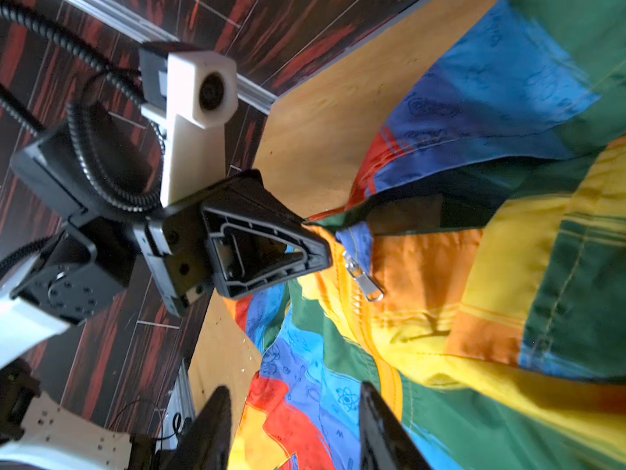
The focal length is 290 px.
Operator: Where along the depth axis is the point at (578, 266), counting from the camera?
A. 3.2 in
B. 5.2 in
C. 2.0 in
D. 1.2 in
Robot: B
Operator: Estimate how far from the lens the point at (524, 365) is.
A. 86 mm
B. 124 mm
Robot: B
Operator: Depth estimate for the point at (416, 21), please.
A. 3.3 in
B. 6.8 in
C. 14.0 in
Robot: C
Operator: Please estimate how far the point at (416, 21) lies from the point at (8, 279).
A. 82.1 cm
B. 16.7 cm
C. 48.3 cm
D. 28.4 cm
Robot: C
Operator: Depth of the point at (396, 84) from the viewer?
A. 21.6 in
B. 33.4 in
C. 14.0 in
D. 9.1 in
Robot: C
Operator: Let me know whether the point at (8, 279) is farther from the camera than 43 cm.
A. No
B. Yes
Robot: A
